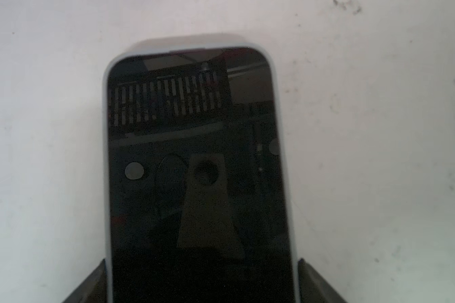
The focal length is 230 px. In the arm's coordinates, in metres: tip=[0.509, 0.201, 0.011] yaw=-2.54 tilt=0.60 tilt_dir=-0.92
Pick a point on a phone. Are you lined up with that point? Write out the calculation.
Phone: pixel (229, 260)
Spot straight below the gripper: (205, 276)
Error right in the image ≈ 0.009 m
Error up in the image ≈ 0.008 m
Image right, in the arm's axes = (cos(yaw), sin(yaw)) = (cos(-2.54), sin(-2.54)) = (-0.824, -0.566)
Image up, in the arm's axes = (-sin(yaw), cos(yaw)) = (0.566, -0.824)
Move = error right * image right + error up * image up = 0.009 * (-0.824, -0.566) + 0.008 * (0.566, -0.824) = (-0.003, -0.012) m
New position = tip + move = (0.509, 0.201) + (-0.003, -0.012) = (0.506, 0.189) m
Distance to move = sqrt((-0.003)^2 + (-0.012)^2) = 0.012 m
Lined up (within 0.02 m)? 0.012 < 0.02, so yes
